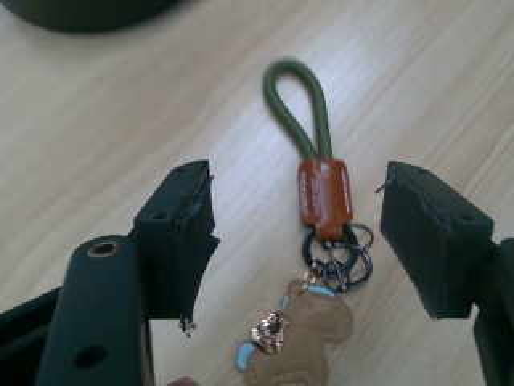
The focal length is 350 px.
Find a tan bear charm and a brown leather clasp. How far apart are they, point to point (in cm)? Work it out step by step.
Tan bear charm: pixel (281, 357), depth ≈ 15.8 cm
Brown leather clasp: pixel (322, 172), depth ≈ 17.6 cm
Gap in the image plane ≈ 8.8 cm
Depth gap = 17.6 - 15.8 = 1.8 cm
Distance = sqrt(gap in the image plane^2 + depth gap^2) = sqrt(8.8^2 + 1.8^2) = 9.0 cm
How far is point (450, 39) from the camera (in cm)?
21.1
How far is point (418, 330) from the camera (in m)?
0.17
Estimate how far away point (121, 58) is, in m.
0.20
